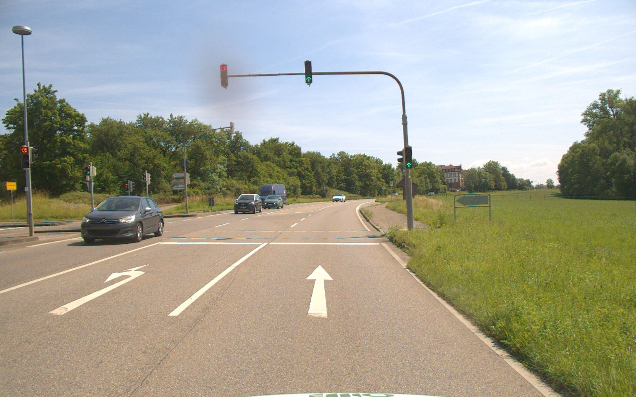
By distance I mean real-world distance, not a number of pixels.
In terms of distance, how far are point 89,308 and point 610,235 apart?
1687cm

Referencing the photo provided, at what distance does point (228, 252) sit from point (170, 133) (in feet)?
213

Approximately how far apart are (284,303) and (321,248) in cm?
758

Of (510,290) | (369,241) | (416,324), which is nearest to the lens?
(416,324)

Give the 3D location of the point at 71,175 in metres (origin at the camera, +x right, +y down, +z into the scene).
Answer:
(-27.95, -2.08, 59.28)

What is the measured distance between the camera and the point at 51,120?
62.3 m

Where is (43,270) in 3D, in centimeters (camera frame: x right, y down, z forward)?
(-571, 146, 1093)

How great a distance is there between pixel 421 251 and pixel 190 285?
5.15 m

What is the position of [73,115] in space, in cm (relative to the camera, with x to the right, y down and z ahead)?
(-2816, -856, 6035)

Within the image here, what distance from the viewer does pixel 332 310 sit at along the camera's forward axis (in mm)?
7148

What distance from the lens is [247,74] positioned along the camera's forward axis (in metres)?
21.3

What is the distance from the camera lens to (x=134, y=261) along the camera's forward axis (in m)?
12.4

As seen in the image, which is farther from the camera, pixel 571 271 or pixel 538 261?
pixel 538 261

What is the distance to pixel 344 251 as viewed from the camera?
46.9 feet

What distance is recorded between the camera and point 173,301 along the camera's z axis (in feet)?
25.2

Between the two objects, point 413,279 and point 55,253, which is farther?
point 55,253

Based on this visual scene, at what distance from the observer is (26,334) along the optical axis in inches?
227

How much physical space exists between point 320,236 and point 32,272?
1052cm

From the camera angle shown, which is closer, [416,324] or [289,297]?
[416,324]

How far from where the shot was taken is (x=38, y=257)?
13.3m

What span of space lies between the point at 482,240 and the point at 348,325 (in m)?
7.61

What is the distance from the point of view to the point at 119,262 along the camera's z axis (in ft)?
39.7

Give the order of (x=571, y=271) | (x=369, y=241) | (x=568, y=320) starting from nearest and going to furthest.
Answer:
(x=568, y=320), (x=571, y=271), (x=369, y=241)
